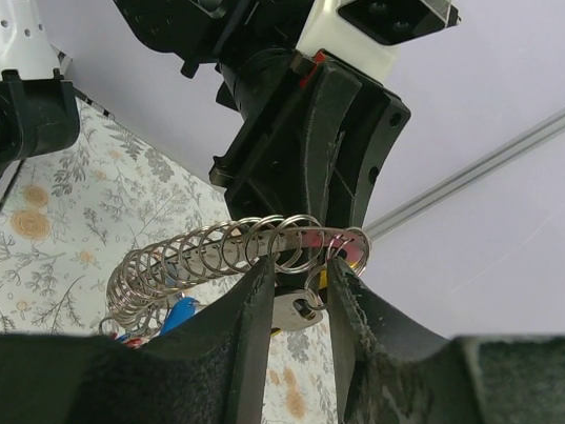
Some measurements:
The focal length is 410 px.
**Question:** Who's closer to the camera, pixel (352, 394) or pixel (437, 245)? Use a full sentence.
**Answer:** Measured from the camera, the closer of pixel (352, 394) and pixel (437, 245) is pixel (352, 394).

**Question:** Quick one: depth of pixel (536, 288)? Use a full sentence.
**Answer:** In this image, the depth of pixel (536, 288) is roughly 72.7 cm.

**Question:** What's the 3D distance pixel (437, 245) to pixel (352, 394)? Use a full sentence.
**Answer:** From pixel (437, 245) to pixel (352, 394) it is 90.0 cm.

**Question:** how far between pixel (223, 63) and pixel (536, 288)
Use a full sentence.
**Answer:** The real-world distance between pixel (223, 63) and pixel (536, 288) is approximately 70.9 cm.

